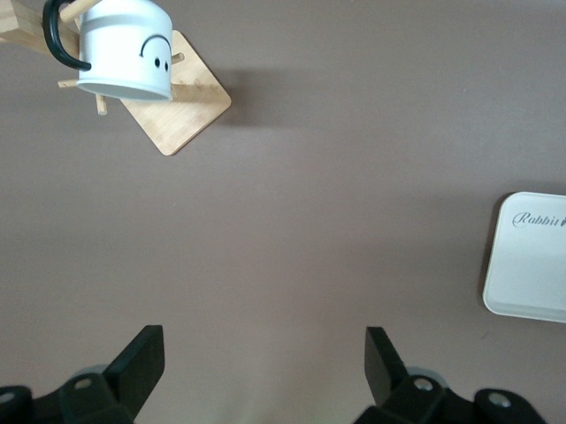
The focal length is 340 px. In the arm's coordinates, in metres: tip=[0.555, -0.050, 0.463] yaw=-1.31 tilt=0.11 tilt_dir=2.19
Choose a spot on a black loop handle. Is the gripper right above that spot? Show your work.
Black loop handle: pixel (77, 64)
Where the gripper would land: (305, 217)
Offset right in the picture: about -0.190 m
Offset up in the picture: about 0.183 m
Picture right, in the arm's axes = (cos(yaw), sin(yaw)) = (cos(-1.31), sin(-1.31)) = (0.258, -0.966)
Picture up, in the arm's axes = (-sin(yaw), cos(yaw)) = (0.966, 0.258)
Move = offset right * picture right + offset up * picture up = -0.190 * (0.258, -0.966) + 0.183 * (0.966, 0.258) = (0.128, 0.231) m
Goal = tip + move = (0.555, -0.050) + (0.128, 0.231) = (0.683, 0.181) m
Distance to move = sqrt(0.128^2 + 0.231^2) = 0.264 m
Lined up (within 0.02 m)? 0.264 >= 0.02, so no
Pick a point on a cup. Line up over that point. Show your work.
Cup: pixel (122, 62)
Where the gripper would land: (305, 217)
Offset right in the picture: about -0.158 m
Offset up in the picture: about 0.189 m
Picture right, in the arm's axes = (cos(yaw), sin(yaw)) = (cos(-1.31), sin(-1.31)) = (0.258, -0.966)
Picture up, in the arm's axes = (-sin(yaw), cos(yaw)) = (0.966, 0.258)
Move = offset right * picture right + offset up * picture up = -0.158 * (0.258, -0.966) + 0.189 * (0.966, 0.258) = (0.142, 0.201) m
Goal = tip + move = (0.555, -0.050) + (0.142, 0.201) = (0.697, 0.151) m
Distance to move = sqrt(0.142^2 + 0.201^2) = 0.246 m
Lined up already (within 0.02 m)? 0.246 >= 0.02, so no
